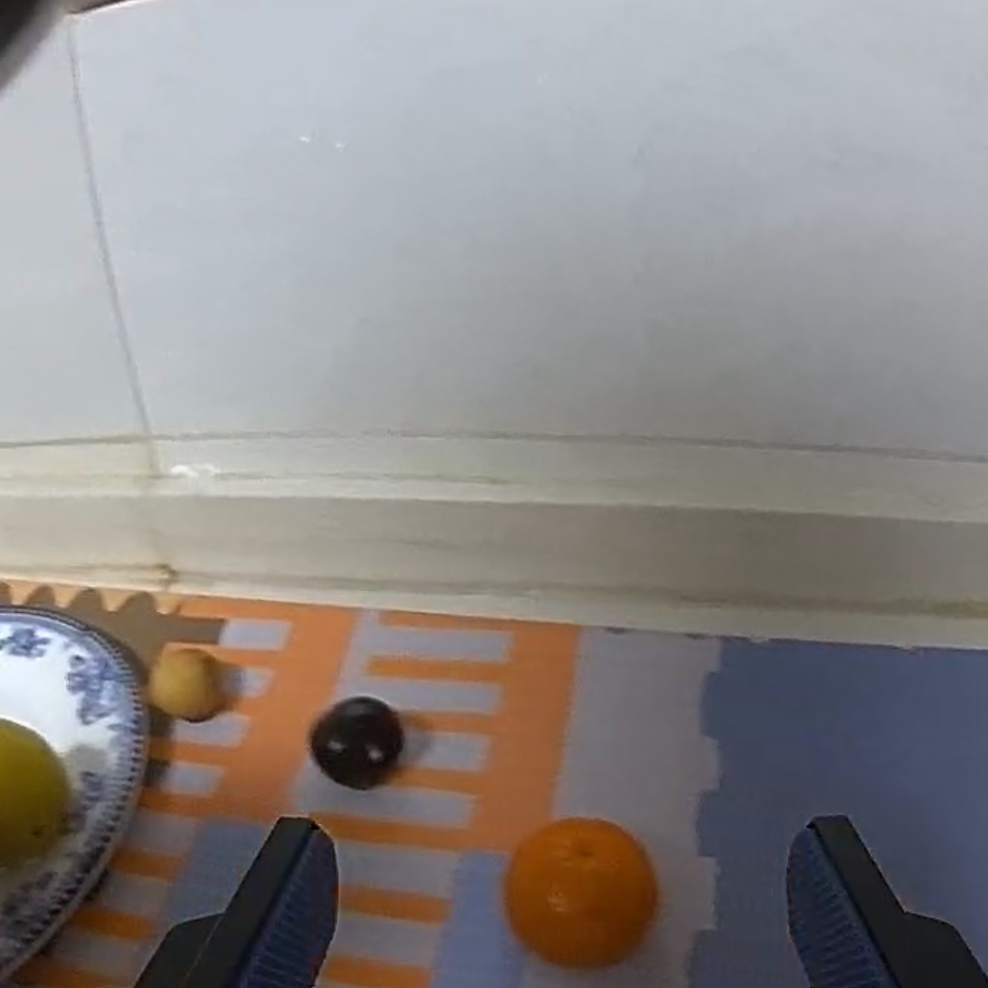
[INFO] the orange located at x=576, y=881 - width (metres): 0.039
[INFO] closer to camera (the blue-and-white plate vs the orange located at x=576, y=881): orange
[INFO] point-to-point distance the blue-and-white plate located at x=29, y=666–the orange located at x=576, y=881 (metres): 0.245
